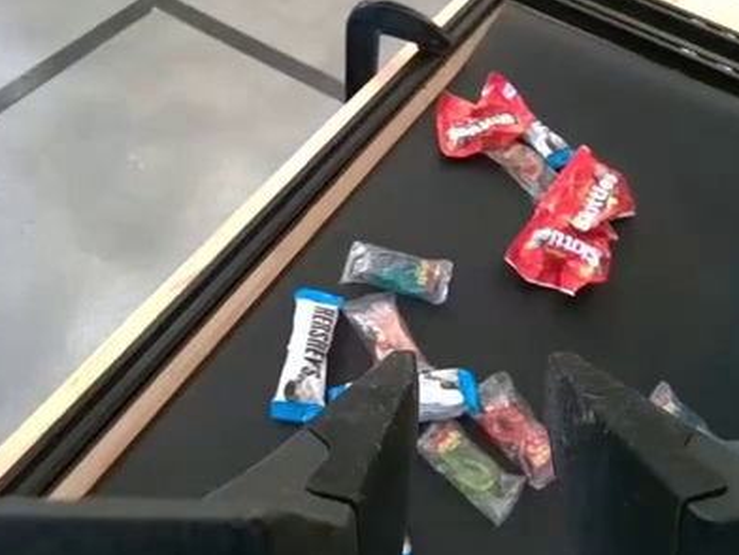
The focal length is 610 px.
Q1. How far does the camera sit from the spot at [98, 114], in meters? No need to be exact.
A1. 1.75 m.

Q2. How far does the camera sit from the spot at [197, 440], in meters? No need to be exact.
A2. 0.38 m.

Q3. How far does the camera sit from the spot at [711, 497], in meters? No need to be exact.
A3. 0.06 m.

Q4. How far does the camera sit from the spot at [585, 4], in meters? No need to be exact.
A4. 0.61 m.

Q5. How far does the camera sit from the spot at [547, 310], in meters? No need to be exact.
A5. 0.43 m.

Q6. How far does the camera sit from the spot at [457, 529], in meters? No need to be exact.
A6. 0.35 m.

